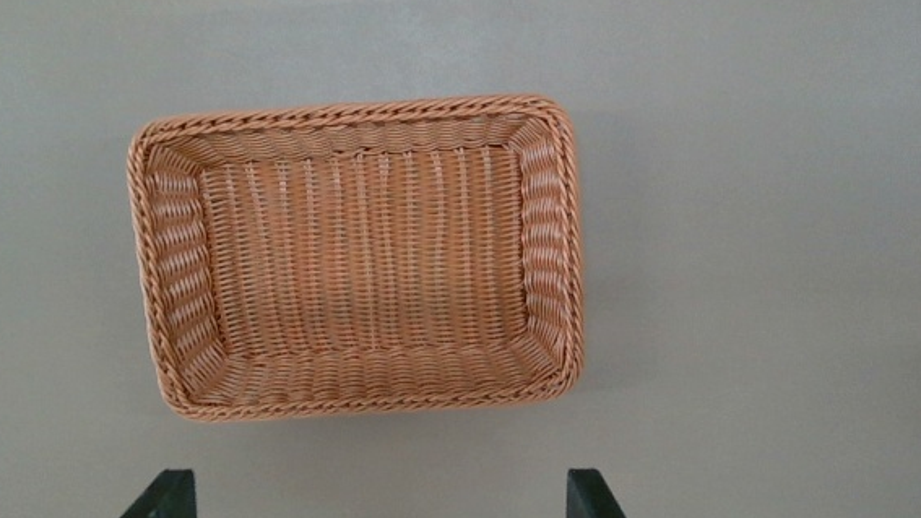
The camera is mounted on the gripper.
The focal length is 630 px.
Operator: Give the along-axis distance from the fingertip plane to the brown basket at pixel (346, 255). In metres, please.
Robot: That'd be 0.385 m.
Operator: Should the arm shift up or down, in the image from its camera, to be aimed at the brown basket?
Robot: It's up.
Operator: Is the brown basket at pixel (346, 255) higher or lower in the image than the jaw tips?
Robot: The brown basket at pixel (346, 255) is higher in the image.
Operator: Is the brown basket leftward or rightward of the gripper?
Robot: Left, judging by the image.
